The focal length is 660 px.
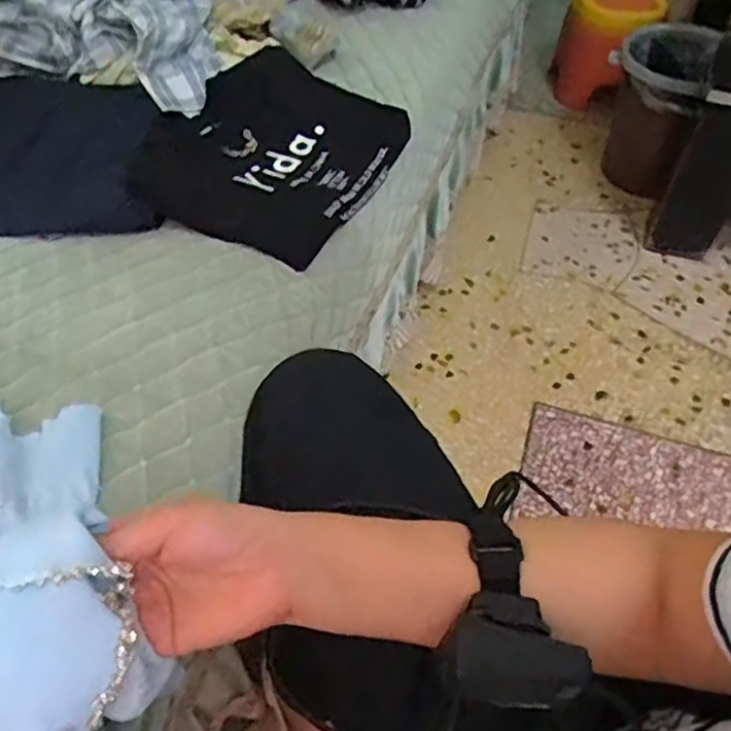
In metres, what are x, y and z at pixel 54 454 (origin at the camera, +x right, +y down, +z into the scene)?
(-0.251, 0.072, 0.534)

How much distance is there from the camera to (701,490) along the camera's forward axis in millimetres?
1045

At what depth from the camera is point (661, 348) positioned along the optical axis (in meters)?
1.214

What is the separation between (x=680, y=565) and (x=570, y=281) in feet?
3.398

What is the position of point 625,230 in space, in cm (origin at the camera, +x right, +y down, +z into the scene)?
(54.9, -28.6, 139.7)

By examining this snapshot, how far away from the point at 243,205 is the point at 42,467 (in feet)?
1.218

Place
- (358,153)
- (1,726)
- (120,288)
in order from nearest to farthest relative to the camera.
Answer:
(1,726) → (120,288) → (358,153)

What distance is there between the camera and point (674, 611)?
1.120 feet

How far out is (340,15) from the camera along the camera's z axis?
1048 millimetres

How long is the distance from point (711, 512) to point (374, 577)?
866 millimetres

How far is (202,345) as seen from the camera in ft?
2.105

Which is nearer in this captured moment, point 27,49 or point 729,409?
point 27,49

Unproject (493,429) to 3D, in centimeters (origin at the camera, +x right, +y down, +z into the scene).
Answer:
(21.7, 10.9, 111.8)

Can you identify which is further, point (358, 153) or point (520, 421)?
point (520, 421)

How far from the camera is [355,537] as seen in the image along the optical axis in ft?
1.161

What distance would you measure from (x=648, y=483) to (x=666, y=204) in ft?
2.015

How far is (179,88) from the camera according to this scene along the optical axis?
833 millimetres

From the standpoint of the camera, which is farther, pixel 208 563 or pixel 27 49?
pixel 27 49

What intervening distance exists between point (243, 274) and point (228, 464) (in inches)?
8.72

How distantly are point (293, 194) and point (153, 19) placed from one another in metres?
0.275

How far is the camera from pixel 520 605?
338 millimetres

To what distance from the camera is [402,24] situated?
1061mm

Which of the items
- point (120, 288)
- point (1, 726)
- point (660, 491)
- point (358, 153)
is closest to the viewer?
point (1, 726)
